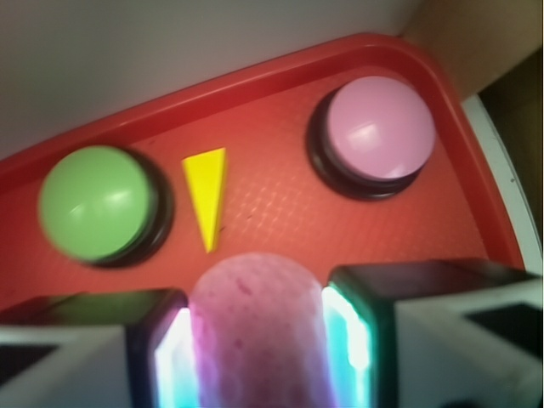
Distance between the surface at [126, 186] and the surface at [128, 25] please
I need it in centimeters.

9.0 cm

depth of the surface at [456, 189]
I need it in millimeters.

209 mm

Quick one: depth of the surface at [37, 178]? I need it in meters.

0.200 m

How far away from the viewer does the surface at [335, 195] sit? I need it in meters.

0.204 m

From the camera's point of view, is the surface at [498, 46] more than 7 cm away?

yes

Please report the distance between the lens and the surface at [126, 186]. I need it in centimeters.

17.3 cm

